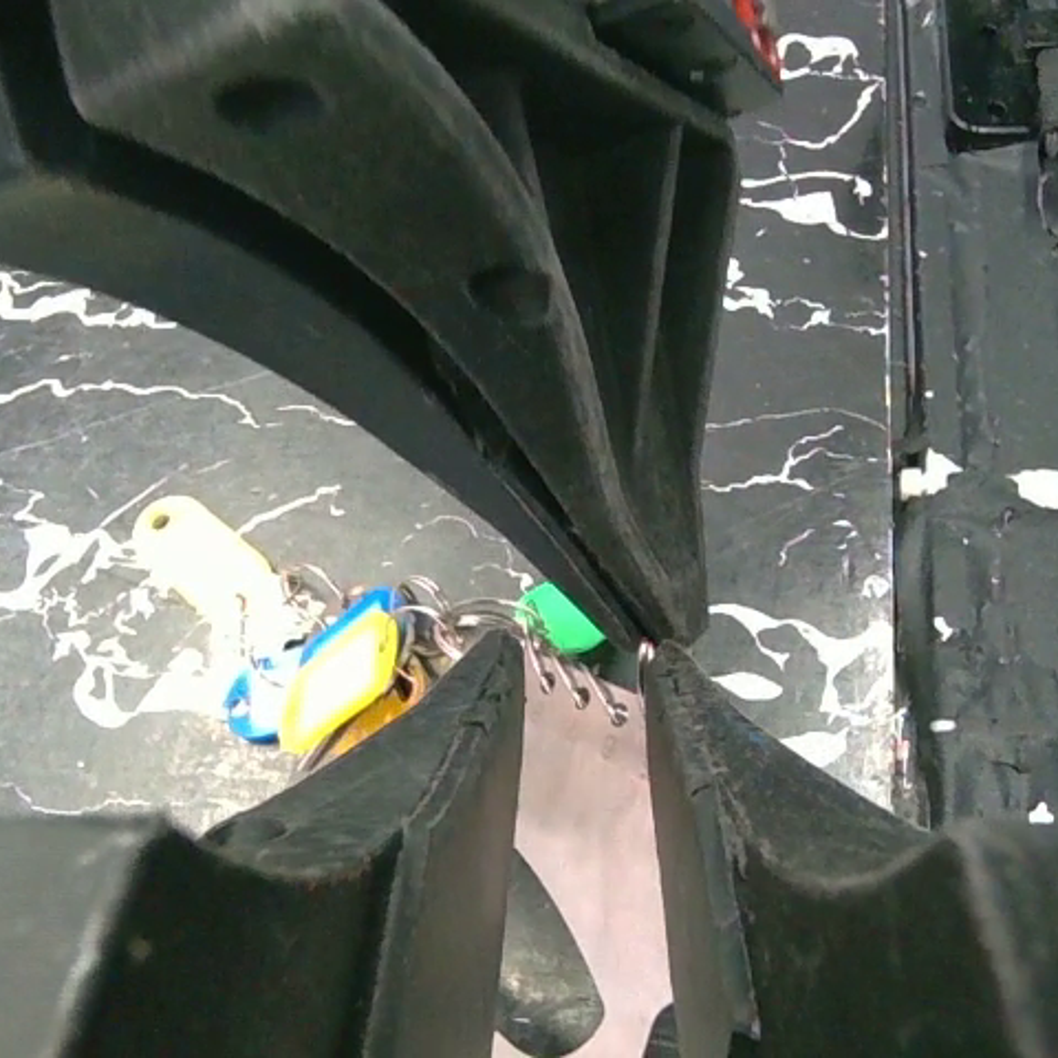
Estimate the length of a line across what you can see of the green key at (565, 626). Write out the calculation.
Real size ≈ 2.1 cm
Edge pixels: (529, 590), (588, 649)
Apparent size = √((588 - 529)² + (649 - 590)²) = 83 px
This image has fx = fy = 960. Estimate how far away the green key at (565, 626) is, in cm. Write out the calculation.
Distance from the camera = focal length × real size / apparent size = 960 × 2.1 / 83 = 24.3 cm
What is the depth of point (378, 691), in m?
0.207
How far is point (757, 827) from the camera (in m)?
0.074
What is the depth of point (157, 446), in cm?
29.3
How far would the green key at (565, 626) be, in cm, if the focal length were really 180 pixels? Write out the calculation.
Distance from the camera = focal length × real size / apparent size = 180 × 2.1 / 83 = 4.6 cm
